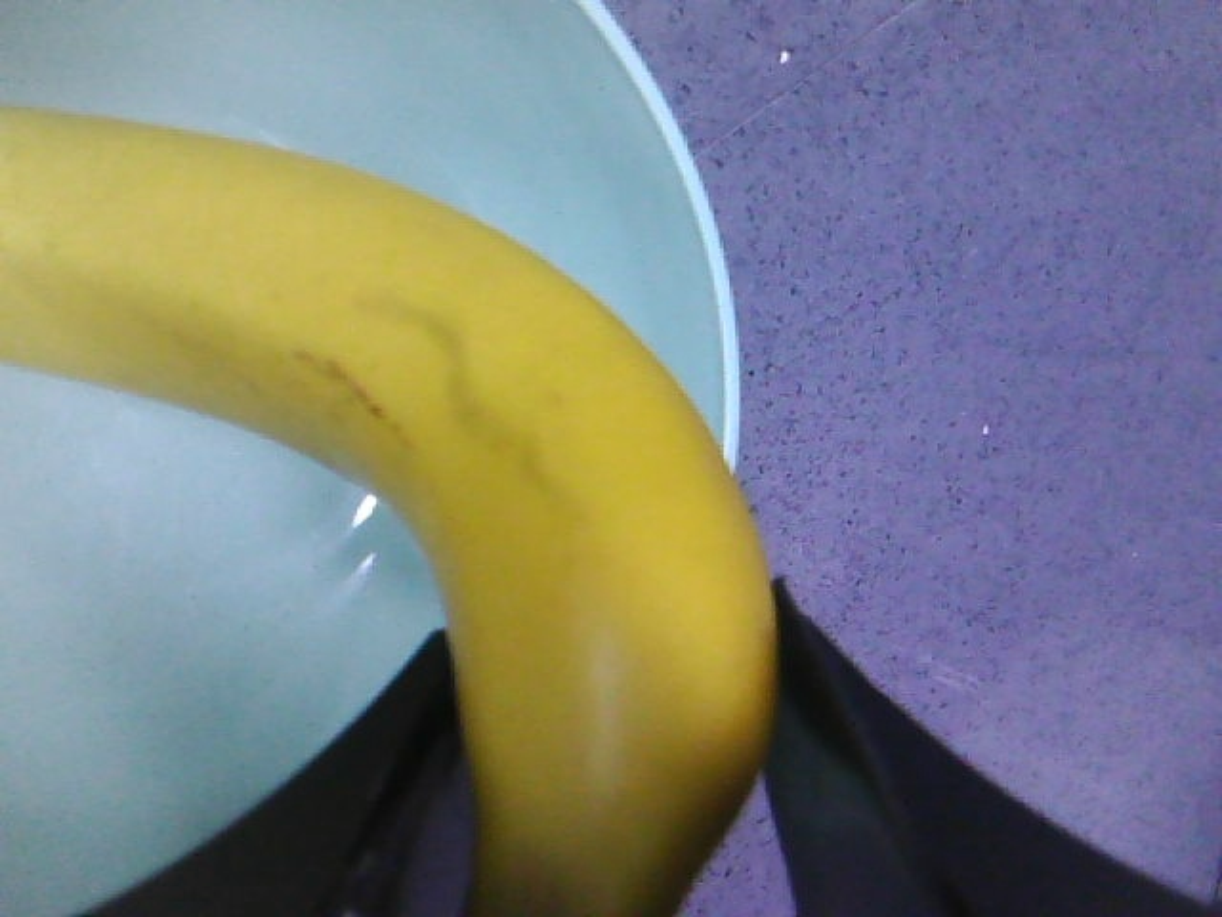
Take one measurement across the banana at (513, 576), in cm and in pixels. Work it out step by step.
Physical size: about 11.4 cm
Opposite edges: (127, 122), (725, 825)
Apparent size = sqrt((725 - 127)^2 + (825 - 122)^2) = 923 px
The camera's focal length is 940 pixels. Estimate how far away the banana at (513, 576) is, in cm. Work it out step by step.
Depth = focal length * physical size / apparent size = 940 * 11.4 / 923 = 11.6 cm
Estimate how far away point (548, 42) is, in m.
0.171
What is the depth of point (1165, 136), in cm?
41.8
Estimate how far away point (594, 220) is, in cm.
19.6
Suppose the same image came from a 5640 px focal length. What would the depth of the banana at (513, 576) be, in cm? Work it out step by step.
Depth = focal length * physical size / apparent size = 5640 * 11.4 / 923 = 69.7 cm
